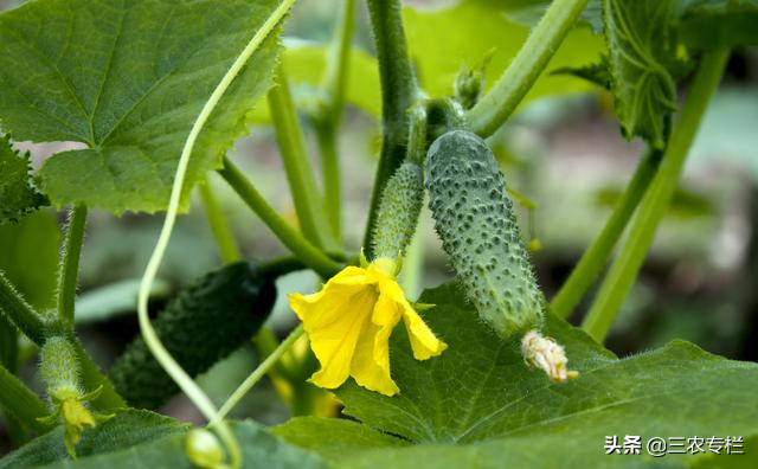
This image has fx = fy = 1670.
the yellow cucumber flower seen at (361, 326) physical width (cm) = 5.0
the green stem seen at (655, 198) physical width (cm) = 1.1
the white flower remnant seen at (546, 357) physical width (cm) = 1.0
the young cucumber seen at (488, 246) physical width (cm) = 2.4
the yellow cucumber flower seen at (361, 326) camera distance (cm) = 57.5
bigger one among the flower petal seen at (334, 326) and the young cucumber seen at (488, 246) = young cucumber
